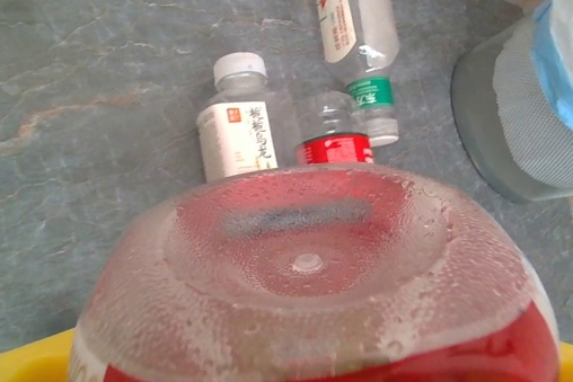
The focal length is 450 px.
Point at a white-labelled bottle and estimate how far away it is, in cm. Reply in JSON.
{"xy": [360, 41], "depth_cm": 39.0}
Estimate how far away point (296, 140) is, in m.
0.331
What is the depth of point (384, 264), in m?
0.064
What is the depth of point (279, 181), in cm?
8.4
